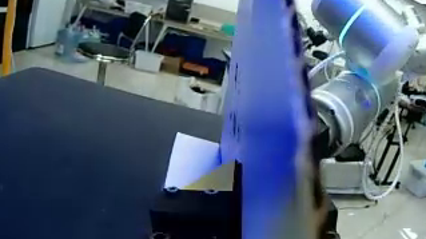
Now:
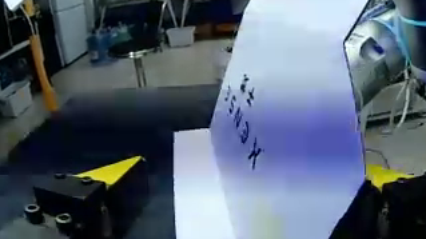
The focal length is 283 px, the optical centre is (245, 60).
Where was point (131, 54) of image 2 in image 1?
[99, 56]
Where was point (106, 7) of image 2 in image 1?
[86, 7]
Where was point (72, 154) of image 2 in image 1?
[15, 122]
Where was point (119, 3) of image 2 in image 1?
[100, 8]
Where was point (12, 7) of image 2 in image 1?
out of view
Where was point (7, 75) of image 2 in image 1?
out of view
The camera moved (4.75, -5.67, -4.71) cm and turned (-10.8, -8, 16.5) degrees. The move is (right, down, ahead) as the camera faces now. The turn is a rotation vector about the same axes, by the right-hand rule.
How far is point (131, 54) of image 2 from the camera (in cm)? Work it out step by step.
In image 1: (99, 56)
Lens distortion: too large to triangulate
Estimated depth ≈ 158.1 cm
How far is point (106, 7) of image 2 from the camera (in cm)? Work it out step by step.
In image 1: (86, 7)
Lens distortion: too large to triangulate
Estimated depth ≈ 431.1 cm
